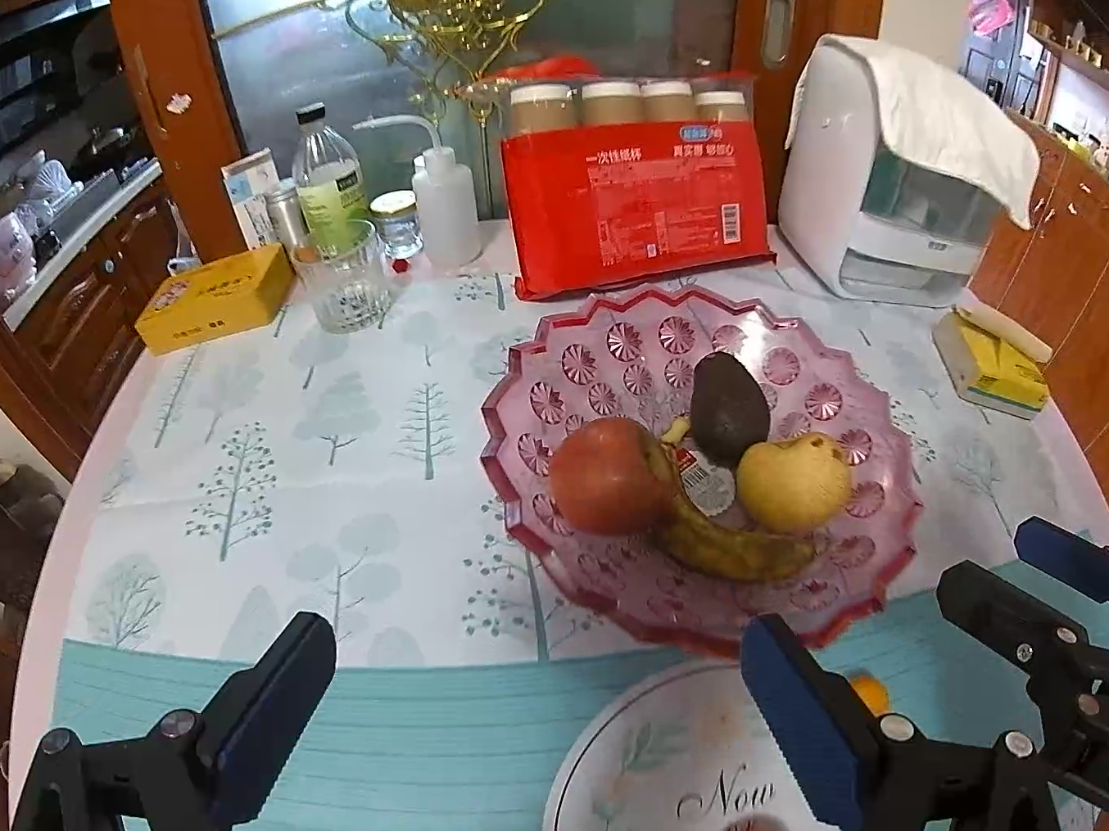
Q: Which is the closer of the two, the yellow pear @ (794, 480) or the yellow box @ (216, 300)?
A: The yellow pear is nearer.
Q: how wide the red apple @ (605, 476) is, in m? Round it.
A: About 0.07 metres, judging by the image.
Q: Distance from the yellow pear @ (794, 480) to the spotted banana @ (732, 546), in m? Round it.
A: They're about 0.05 metres apart.
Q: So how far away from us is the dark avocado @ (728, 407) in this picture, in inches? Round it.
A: The depth is 12 inches.
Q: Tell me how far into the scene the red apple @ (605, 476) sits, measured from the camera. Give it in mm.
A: 253 millimetres from the camera.
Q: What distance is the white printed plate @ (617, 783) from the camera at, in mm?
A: Roughly 232 millimetres from the viewpoint.
